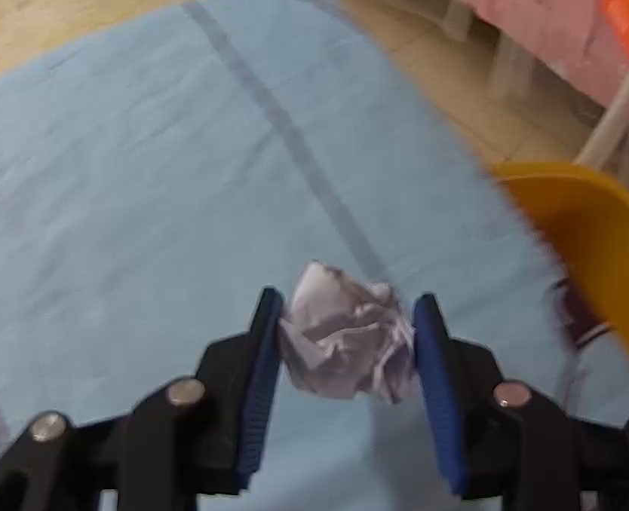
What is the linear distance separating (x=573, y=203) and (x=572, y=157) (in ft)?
3.267

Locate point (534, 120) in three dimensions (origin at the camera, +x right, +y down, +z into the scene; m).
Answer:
(0.655, -0.391, 1.233)

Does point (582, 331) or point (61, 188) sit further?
point (61, 188)

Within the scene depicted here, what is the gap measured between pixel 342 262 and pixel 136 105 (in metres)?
0.132

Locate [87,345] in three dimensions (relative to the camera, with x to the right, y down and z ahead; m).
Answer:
(-0.086, 0.036, 0.159)

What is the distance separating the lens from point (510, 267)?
0.585 feet

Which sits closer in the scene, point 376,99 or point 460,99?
point 376,99

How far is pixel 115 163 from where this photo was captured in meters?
0.197

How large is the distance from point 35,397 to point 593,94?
4.178 ft

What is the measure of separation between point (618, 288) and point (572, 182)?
0.117 m

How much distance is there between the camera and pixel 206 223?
0.608 feet

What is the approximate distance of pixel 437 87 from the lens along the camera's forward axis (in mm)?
1275

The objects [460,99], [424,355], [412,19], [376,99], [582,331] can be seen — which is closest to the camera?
[424,355]

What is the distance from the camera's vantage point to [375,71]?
22.8 centimetres

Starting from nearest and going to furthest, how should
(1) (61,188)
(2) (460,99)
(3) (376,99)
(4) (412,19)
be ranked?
(1) (61,188) < (3) (376,99) < (2) (460,99) < (4) (412,19)

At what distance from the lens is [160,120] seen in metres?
0.209

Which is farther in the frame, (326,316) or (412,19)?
(412,19)

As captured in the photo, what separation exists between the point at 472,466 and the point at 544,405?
18 millimetres

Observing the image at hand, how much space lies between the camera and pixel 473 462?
68mm

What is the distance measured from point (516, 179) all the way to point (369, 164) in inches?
7.68

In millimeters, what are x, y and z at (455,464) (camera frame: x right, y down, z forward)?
(23, 36, 70)

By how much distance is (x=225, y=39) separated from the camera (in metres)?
0.237

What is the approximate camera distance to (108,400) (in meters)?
0.150
